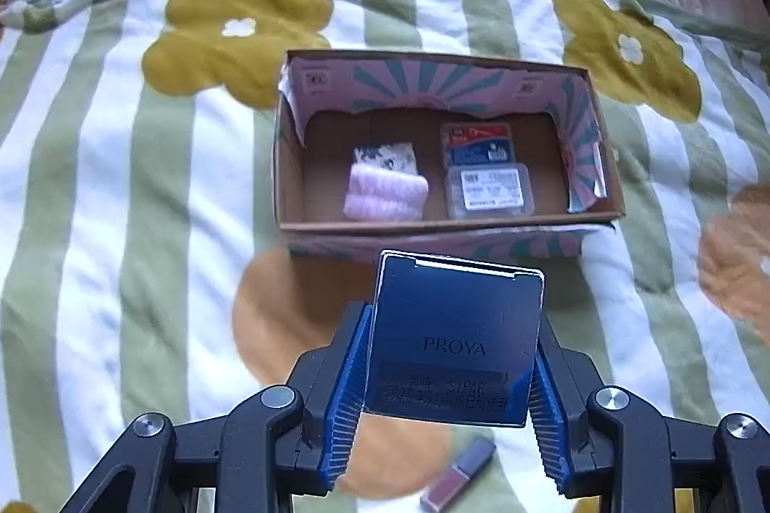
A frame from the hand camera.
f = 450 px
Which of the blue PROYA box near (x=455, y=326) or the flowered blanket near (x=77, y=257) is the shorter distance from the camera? the blue PROYA box
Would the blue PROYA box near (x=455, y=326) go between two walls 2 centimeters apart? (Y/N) N
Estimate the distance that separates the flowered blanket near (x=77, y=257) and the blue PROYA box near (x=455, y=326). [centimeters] 47.5 centimeters
